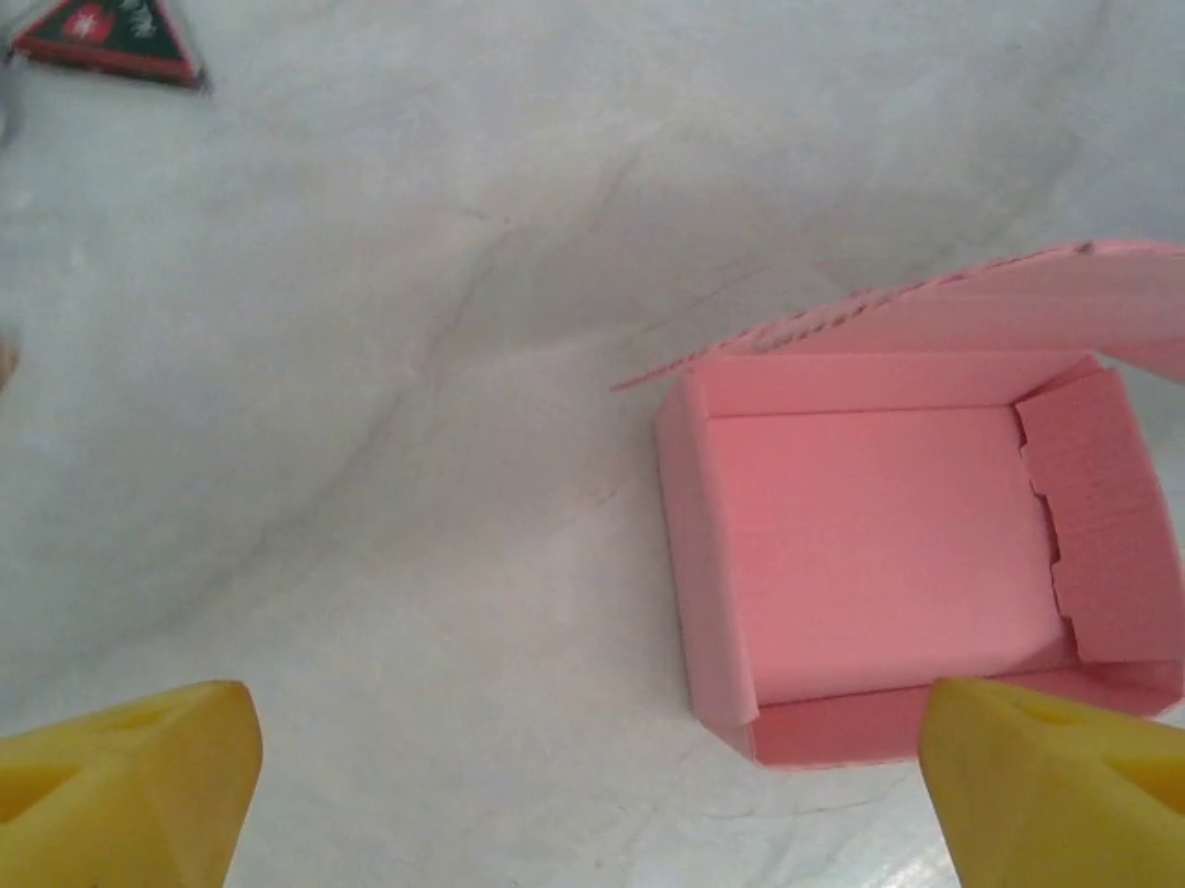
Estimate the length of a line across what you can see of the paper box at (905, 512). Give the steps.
True size ≈ 16.1 cm
Edges: (670, 544), (1156, 478)
Size in pixels = √((1156 - 670)² + (544 - 478)²) = 490 px
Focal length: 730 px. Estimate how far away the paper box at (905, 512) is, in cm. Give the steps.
Depth = focal length × true size / size in pixels = 730 × 16.1 / 490 = 24.0 cm
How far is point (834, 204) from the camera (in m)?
0.298
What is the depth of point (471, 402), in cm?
24.7
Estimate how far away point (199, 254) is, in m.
0.245
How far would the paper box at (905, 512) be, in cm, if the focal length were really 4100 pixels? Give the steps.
Depth = focal length × true size / size in pixels = 4100 × 16.1 / 490 = 134.7 cm
